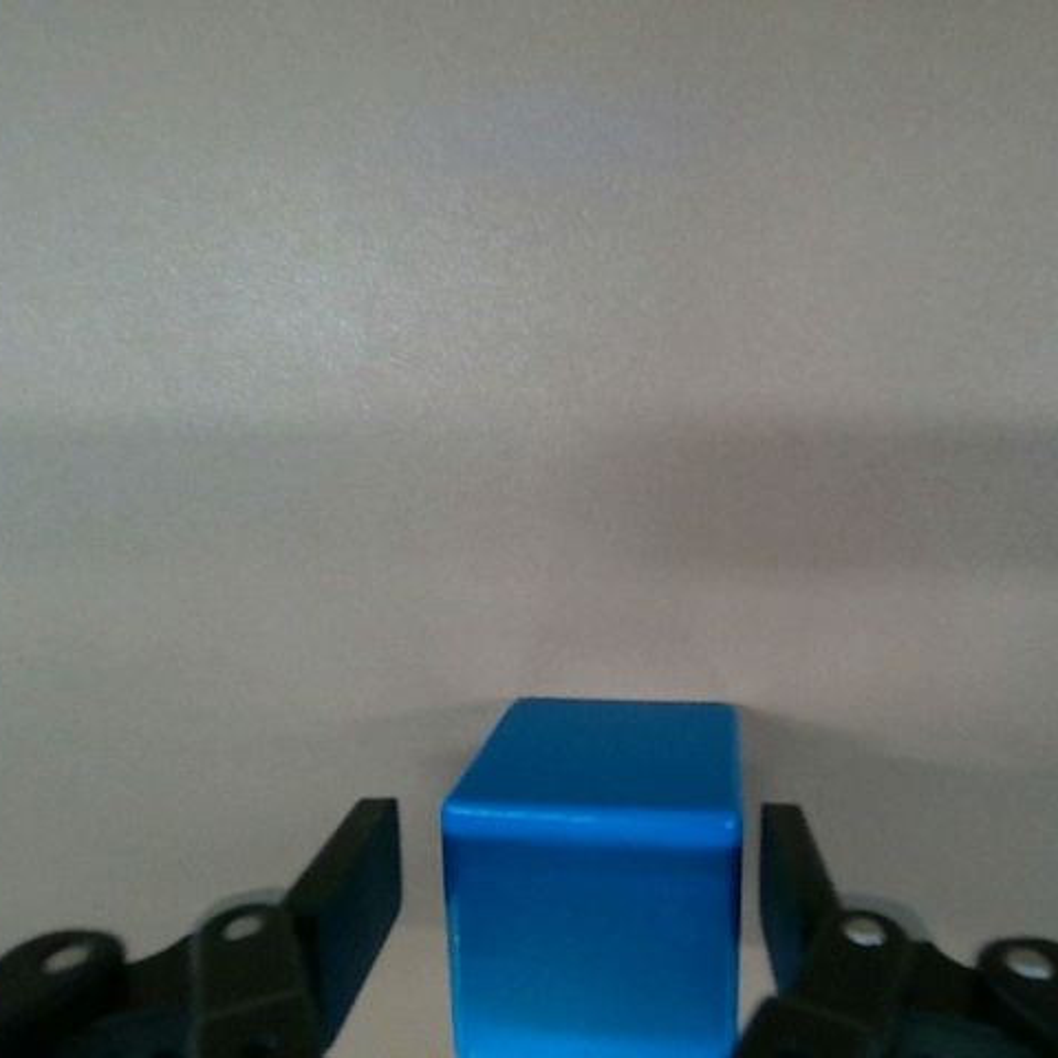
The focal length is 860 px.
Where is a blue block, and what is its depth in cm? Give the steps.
Pixel: (596, 821)
Edges: (446, 878), (739, 878)
Size in the image = 739 - 446 = 293 px
Actual size ≈ 4.7 cm
Distance from the camera = focal length · actual size / size in the image = 860 · 4.7 / 293 = 13.8 cm
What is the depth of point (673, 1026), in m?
0.138
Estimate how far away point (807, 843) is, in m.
0.137
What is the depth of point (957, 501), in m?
0.168
